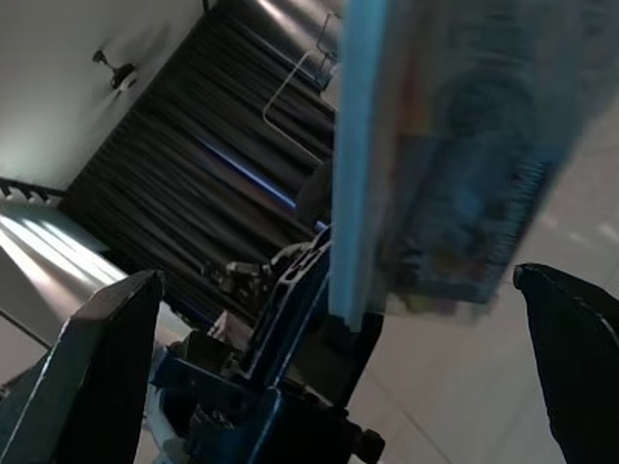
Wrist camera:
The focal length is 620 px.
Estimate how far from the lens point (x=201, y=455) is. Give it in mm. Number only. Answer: 191
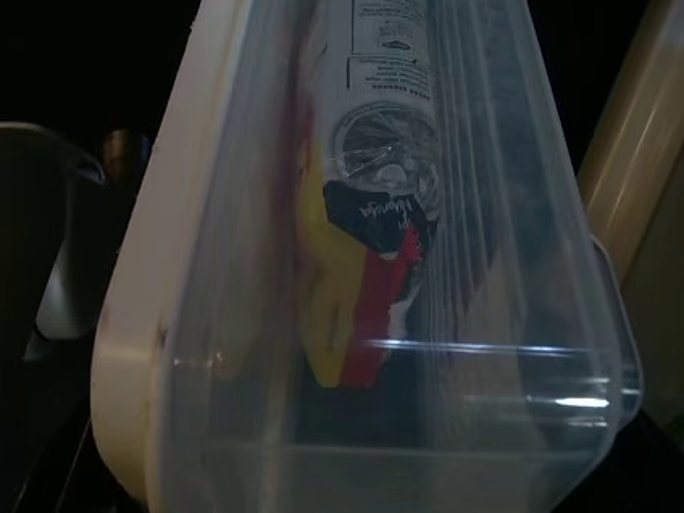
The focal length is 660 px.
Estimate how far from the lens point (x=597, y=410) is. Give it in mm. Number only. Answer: 73
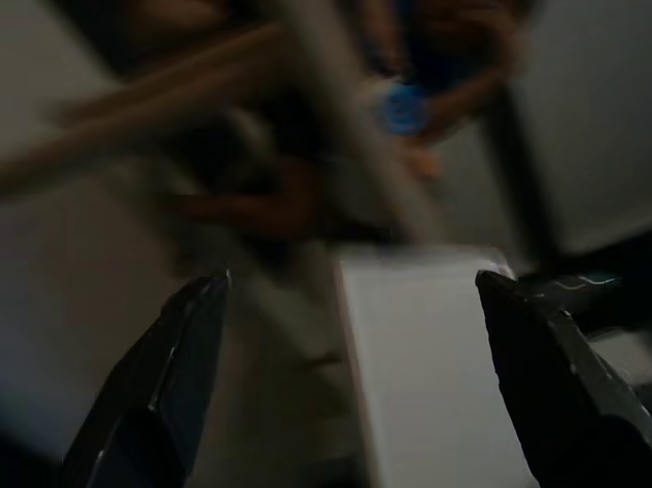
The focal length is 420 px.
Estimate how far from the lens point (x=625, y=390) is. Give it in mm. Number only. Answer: 68
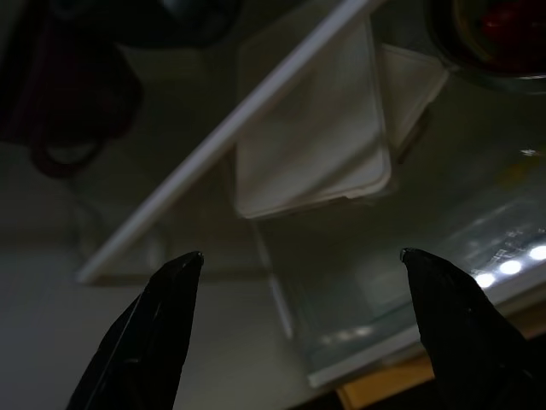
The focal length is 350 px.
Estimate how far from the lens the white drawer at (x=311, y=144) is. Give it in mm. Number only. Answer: 341
